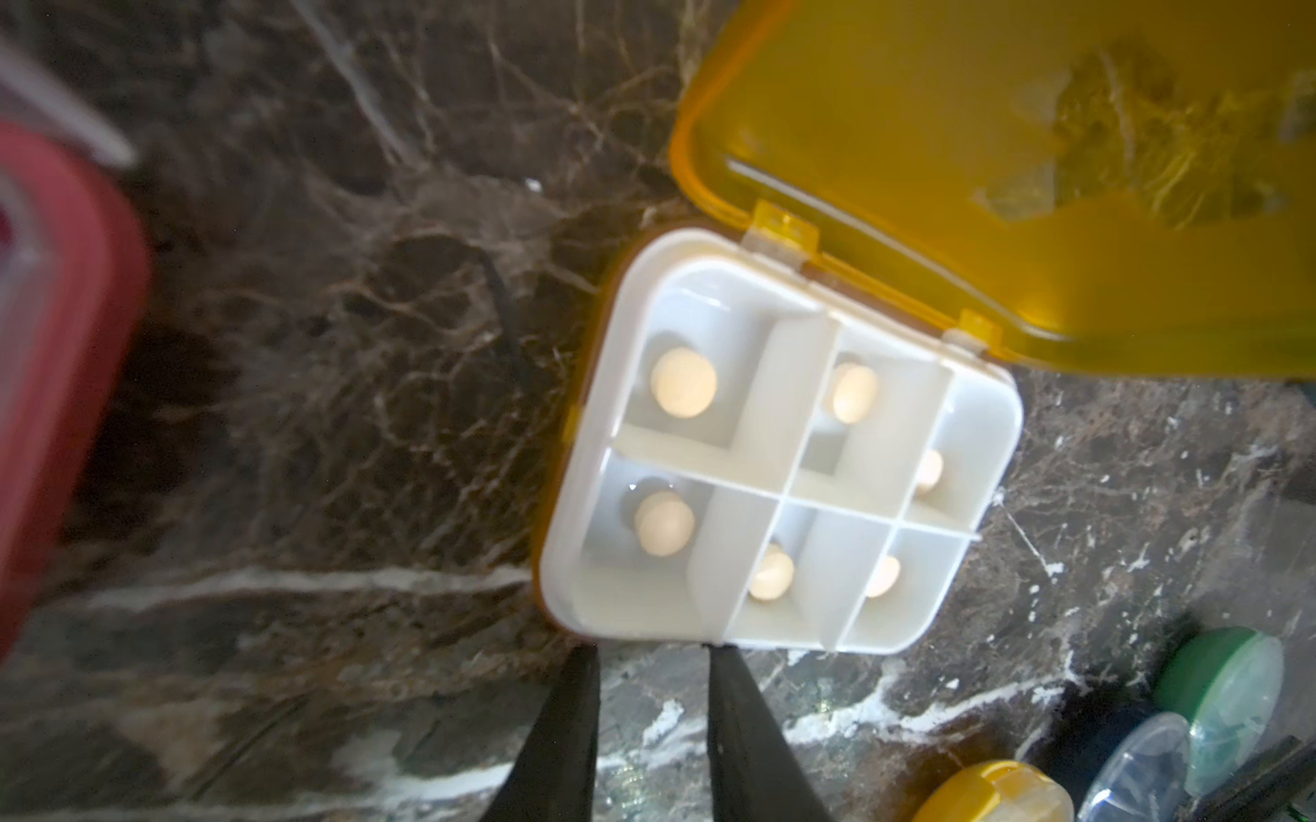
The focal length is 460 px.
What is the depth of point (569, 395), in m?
0.084
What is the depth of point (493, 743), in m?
0.093
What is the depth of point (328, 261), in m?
0.068
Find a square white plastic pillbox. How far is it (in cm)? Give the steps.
Location: (788, 477)
Endpoints: (731, 643), (838, 294)
Size in the image = √((838 - 731)² + (643 - 294)²) = 365 px
Physical size ≈ 6.4 cm
Depth = focal length × physical size / size in the image = 460 × 6.4 / 365 = 8.1 cm
